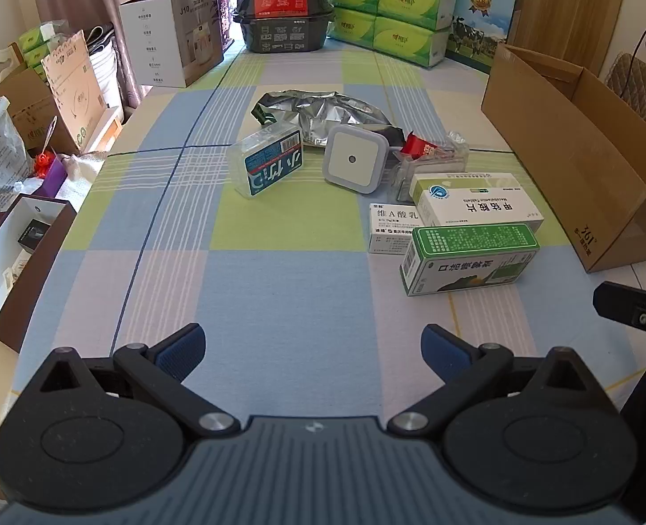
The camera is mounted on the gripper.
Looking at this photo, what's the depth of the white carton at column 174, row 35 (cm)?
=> 40.6
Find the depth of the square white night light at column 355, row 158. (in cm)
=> 33.0
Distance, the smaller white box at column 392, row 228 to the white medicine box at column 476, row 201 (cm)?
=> 8.2
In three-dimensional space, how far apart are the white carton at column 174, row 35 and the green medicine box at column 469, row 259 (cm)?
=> 53.2
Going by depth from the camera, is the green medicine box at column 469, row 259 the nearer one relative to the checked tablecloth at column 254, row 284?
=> yes
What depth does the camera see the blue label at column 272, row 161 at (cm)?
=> 32.8
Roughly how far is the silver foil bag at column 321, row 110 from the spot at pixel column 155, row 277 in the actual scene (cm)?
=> 25.2
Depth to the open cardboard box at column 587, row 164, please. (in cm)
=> 26.5
